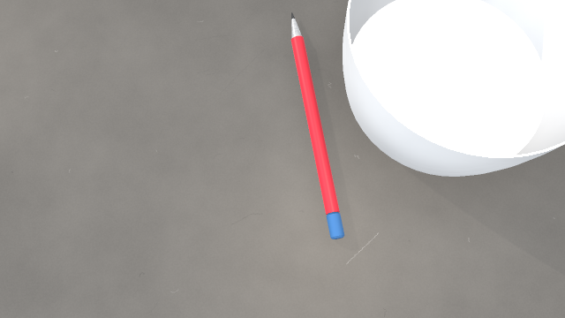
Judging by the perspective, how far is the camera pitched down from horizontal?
74°

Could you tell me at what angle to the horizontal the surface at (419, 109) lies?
0°

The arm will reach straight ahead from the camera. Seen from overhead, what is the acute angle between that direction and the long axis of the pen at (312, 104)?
10°

